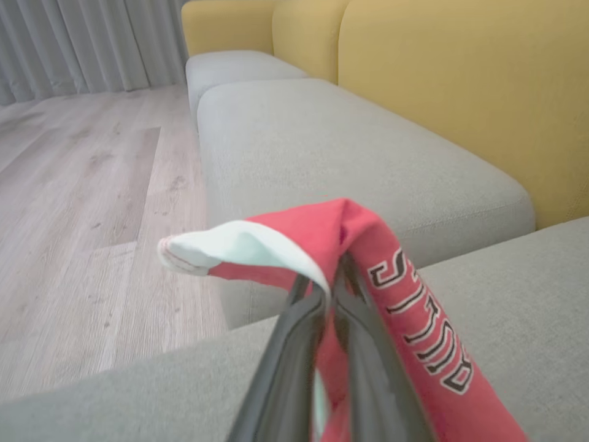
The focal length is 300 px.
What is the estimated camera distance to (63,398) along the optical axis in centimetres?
24.0

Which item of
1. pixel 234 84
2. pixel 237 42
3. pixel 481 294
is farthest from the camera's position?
pixel 237 42

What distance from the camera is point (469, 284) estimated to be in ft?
0.945

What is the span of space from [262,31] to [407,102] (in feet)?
5.903

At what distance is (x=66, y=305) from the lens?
816 millimetres

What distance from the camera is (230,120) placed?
2.800ft

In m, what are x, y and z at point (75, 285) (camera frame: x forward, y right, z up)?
(0.873, -0.606, -0.181)

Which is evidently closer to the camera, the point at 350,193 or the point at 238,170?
the point at 350,193

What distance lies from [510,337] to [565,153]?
1.506ft

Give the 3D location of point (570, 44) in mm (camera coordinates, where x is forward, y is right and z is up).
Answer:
(449, 463, 300)

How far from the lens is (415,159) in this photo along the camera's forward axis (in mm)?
575

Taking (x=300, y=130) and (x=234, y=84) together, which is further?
(x=234, y=84)

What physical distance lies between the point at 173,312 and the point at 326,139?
0.558 meters

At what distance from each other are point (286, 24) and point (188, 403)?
216.8 centimetres

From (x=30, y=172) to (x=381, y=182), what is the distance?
1.748 meters

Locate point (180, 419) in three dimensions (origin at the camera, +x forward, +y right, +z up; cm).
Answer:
(20.8, -7.9, -13.9)

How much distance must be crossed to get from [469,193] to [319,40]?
126.9cm

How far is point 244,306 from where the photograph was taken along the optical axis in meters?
0.384

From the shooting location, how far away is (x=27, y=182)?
144.3 centimetres

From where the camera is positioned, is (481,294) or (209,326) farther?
(209,326)

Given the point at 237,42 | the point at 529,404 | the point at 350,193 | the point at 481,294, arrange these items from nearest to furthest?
1. the point at 529,404
2. the point at 481,294
3. the point at 350,193
4. the point at 237,42

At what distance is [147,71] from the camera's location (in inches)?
118.53

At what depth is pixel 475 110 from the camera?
0.656 meters
